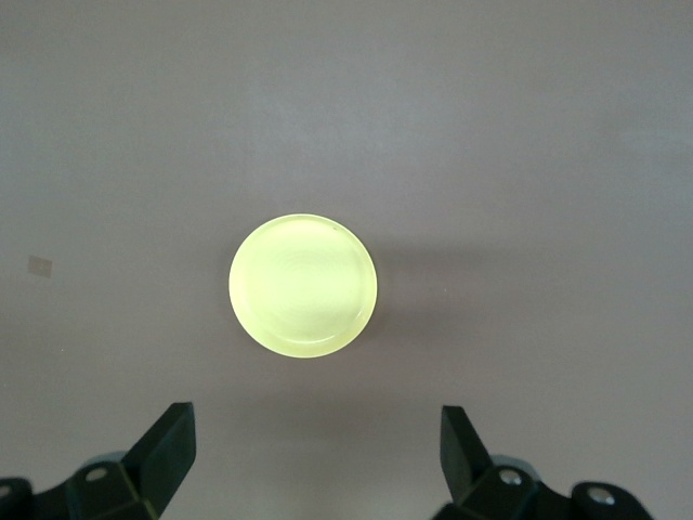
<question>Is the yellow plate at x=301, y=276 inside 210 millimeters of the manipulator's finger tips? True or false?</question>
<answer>false</answer>
